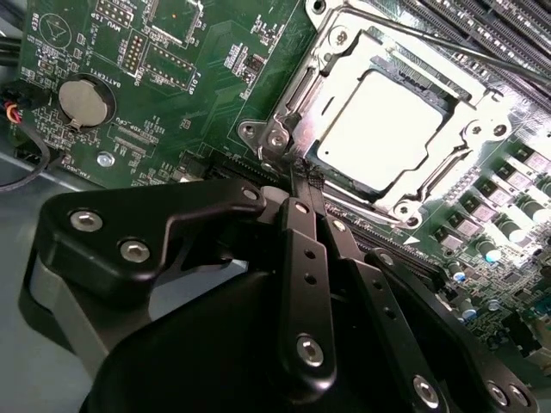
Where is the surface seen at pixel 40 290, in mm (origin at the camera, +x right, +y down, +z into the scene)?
(-51, 19, 73)

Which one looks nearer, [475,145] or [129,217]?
[129,217]

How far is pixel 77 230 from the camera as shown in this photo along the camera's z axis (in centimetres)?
6.9

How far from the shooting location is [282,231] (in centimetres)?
10.2

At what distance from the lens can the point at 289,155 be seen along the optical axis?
149mm

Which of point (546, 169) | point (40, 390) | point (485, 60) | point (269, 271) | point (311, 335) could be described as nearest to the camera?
point (311, 335)

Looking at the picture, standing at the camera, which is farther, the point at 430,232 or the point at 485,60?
the point at 430,232

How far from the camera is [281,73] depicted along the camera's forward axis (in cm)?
13.8

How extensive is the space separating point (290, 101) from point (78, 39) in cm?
8.8

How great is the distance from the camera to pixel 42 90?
0.469 ft

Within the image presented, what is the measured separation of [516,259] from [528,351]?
5.4 cm

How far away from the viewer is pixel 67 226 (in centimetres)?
6.9

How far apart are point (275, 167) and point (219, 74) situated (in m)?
0.046

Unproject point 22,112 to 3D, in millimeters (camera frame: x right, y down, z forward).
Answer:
(-112, -41, 150)

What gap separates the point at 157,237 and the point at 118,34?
0.099m

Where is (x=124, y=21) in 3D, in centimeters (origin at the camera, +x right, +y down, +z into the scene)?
(-5.8, -7.1, 13.0)

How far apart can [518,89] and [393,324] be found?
0.119 meters

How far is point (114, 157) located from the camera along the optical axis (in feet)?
0.526

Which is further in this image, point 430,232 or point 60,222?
point 430,232

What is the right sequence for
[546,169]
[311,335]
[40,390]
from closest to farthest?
[311,335] → [546,169] → [40,390]

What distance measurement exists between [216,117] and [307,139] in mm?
41

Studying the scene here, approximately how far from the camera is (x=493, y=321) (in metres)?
0.211

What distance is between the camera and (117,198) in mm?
83
